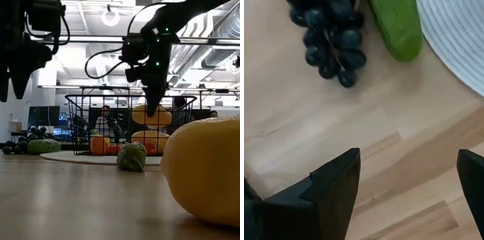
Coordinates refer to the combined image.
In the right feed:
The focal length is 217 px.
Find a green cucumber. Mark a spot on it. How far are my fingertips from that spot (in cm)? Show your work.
Where the fingertips would meet: pixel (413, 159), depth ~ 11.0 cm
Green cucumber: pixel (397, 27), depth ~ 16.8 cm
Forward = object depth - fingertip depth = 16.8 - 11.0 = 5.8 cm
Right of the fingertips ~ -0.7 cm
Down from the fingertips ~ -9.3 cm
Distance = sqrt(forward**2 + right**2 + down**2) = sqrt(5.8**2 + (-0.7)**2 + (-9.3)**2) = 11.0 cm
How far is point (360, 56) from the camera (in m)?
0.190
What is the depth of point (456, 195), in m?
0.245
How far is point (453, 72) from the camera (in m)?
0.207
